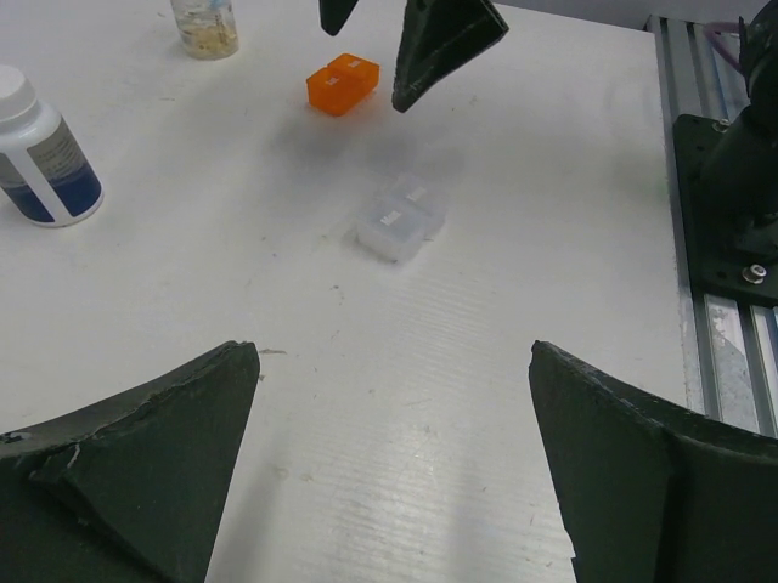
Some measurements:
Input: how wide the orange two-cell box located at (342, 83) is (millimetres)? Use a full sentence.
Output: A gripper closing on the orange two-cell box located at (342, 83) needs an opening of about 40 mm.
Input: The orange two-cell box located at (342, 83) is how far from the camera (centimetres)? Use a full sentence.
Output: From where the picture was taken, the orange two-cell box located at (342, 83) is about 39.2 cm away.
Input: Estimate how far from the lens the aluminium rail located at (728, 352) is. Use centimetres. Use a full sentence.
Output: The estimated depth of the aluminium rail located at (728, 352) from the camera is 28.9 cm.
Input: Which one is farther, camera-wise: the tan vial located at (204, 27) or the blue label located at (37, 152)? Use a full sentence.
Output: In this photo, of the tan vial located at (204, 27) and the blue label located at (37, 152), the more distant one is the tan vial.
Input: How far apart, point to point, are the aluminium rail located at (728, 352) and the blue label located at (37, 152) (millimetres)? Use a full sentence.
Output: The direct distance between the aluminium rail located at (728, 352) and the blue label located at (37, 152) works out to 427 mm.
